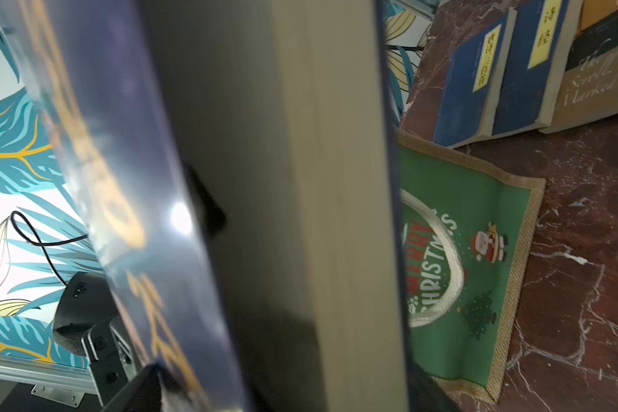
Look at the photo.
[request] How far to the side of the end effector does the tan-covered book near (617, 88) lie, in centimeters? Answer in JSON. Positive means right.
[reply] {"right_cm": 33.5}
[request] How far does the hand need to go straight ahead to be even with the tan-covered book near (617, 88), in centimeters? Answer in JSON.
[reply] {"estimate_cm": 26.1}
